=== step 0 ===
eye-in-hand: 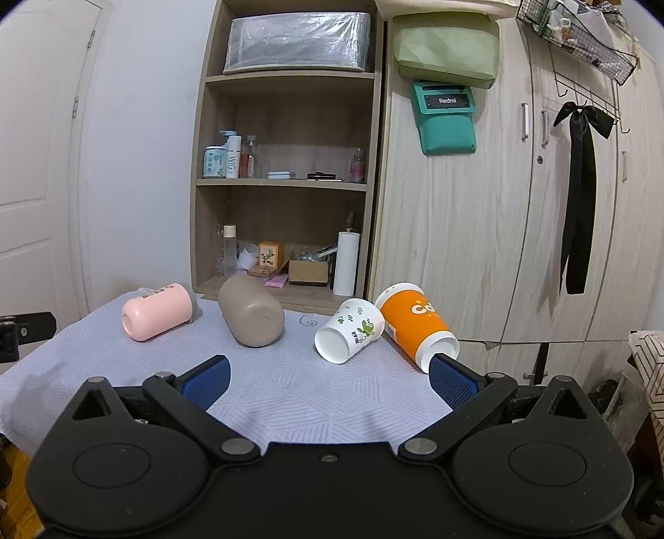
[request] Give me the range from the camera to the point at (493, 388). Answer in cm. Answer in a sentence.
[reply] It's roughly 7.8 cm from the lens.
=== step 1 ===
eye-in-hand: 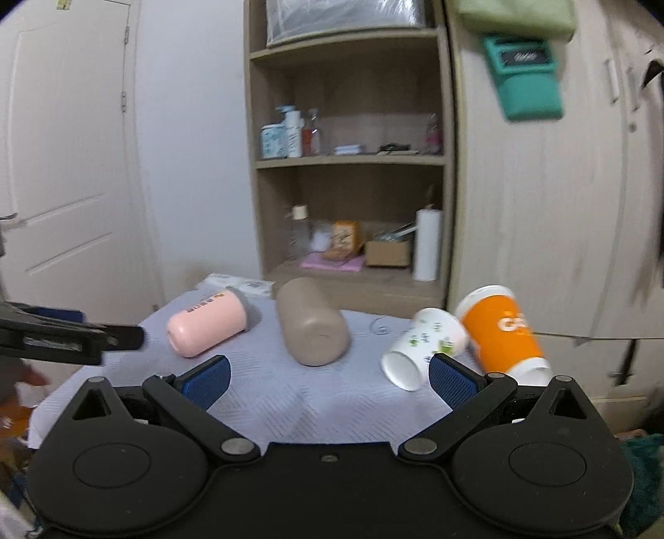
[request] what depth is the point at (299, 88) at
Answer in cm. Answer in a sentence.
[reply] Its depth is about 86.7 cm.
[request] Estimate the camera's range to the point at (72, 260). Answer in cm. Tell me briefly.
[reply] Maybe 98.1 cm.
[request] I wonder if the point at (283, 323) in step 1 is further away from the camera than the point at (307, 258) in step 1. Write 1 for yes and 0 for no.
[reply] 0
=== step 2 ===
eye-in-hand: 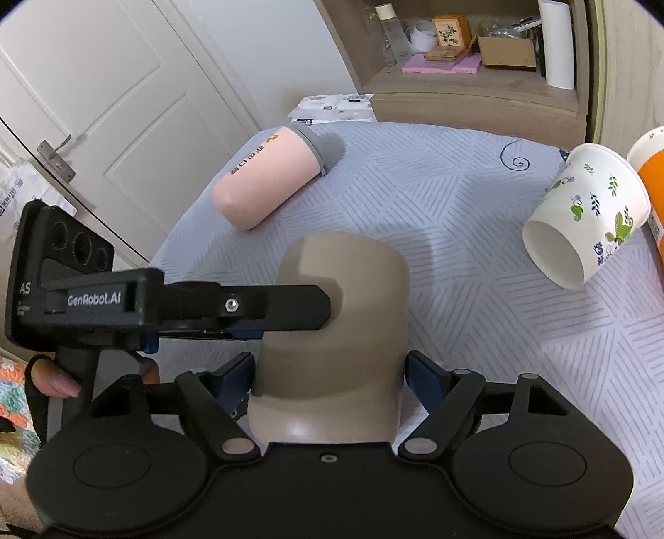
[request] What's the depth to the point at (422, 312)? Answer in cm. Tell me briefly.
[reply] Maybe 19.5 cm.
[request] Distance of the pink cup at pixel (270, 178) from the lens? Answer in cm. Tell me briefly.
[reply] Looks like 27.5 cm.
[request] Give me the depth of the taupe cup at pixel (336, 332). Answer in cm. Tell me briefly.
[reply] Approximately 11.9 cm.
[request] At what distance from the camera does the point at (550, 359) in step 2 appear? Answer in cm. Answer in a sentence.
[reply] It's 14.5 cm away.
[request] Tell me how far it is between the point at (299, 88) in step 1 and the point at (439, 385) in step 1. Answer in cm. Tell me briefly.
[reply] Around 103.6 cm.
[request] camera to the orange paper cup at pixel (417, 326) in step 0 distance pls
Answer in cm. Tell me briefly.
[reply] Approximately 39.7 cm.
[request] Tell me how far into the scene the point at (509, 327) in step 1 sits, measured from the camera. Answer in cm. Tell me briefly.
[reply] About 29.8 cm.
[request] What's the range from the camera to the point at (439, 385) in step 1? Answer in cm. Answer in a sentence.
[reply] That's 12.1 cm.
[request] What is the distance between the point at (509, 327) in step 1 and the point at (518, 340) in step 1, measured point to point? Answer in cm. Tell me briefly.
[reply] Roughly 2.0 cm in a straight line.
